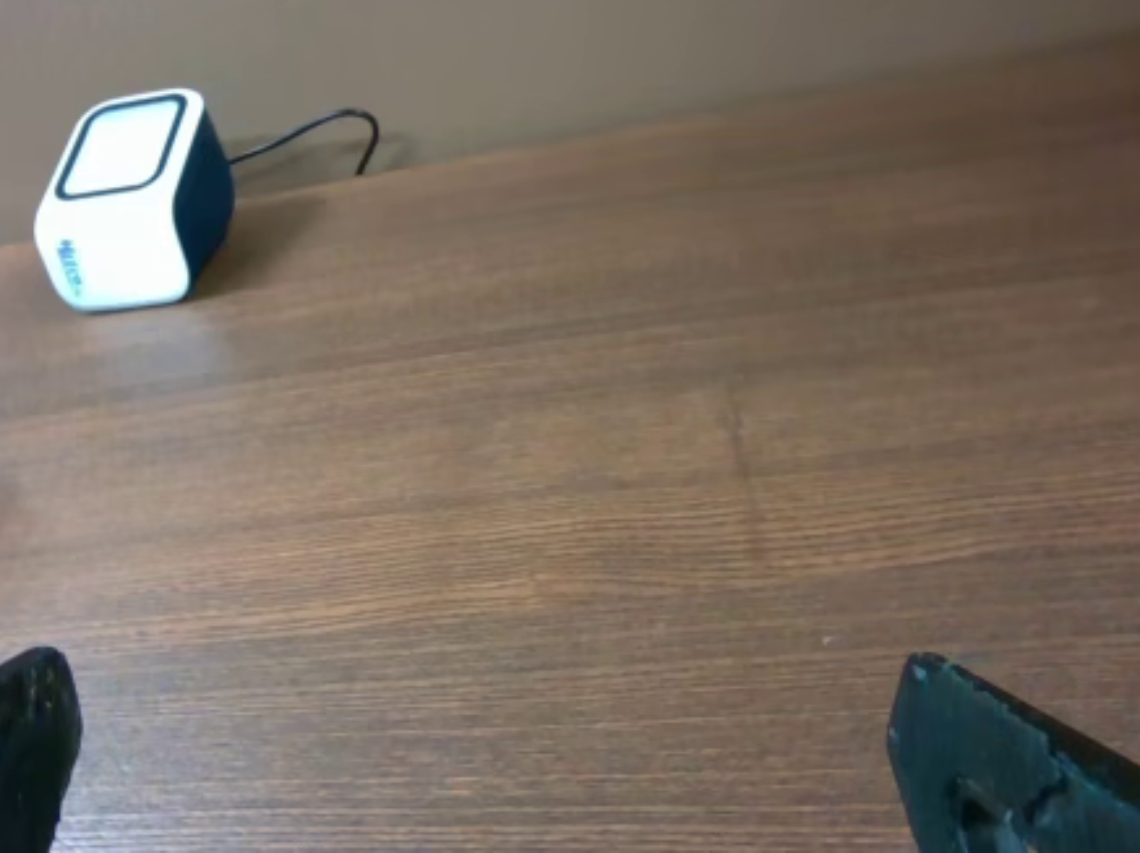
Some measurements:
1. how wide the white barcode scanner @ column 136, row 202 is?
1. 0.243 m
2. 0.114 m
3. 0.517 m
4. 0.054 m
2
